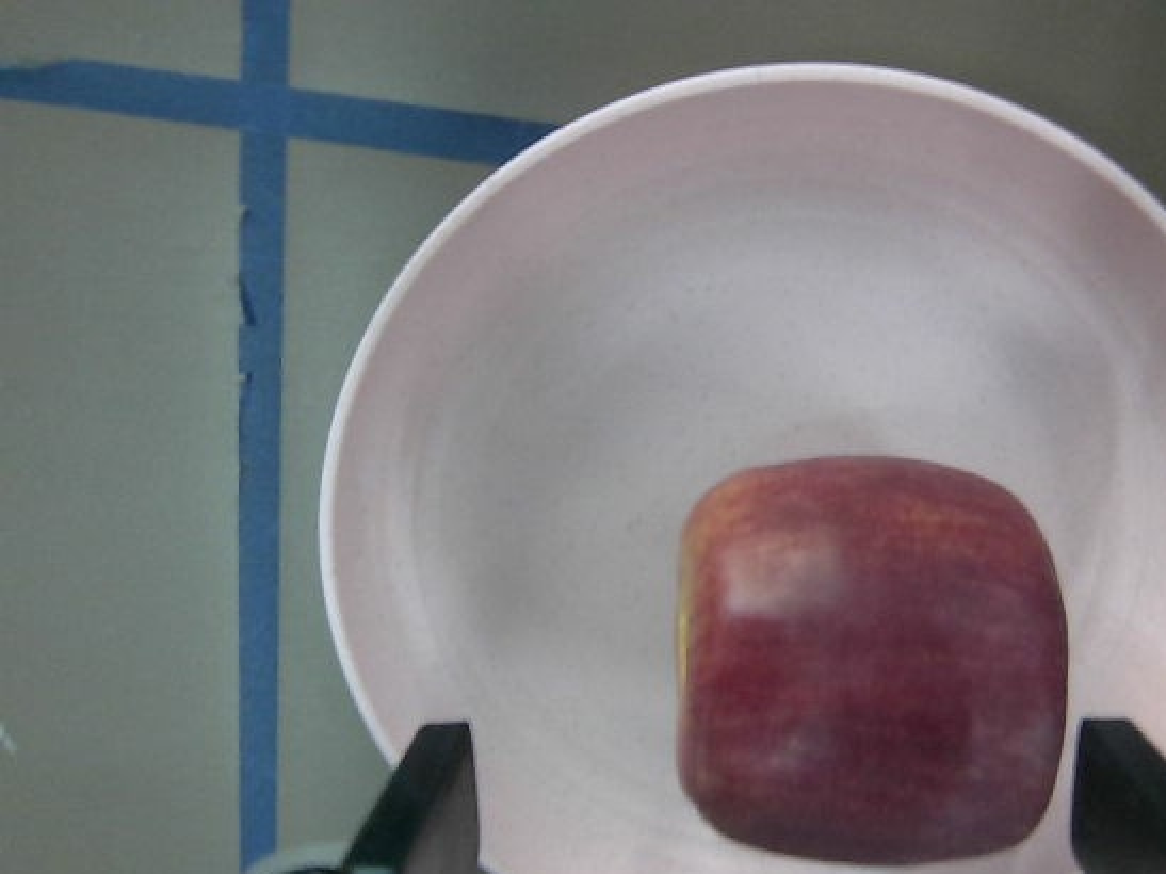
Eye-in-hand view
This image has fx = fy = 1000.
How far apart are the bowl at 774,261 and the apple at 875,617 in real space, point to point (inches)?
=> 3.3 in
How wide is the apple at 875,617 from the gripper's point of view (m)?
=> 0.063 m
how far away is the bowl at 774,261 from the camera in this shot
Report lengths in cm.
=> 20.5 cm
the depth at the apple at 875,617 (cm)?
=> 15.6 cm
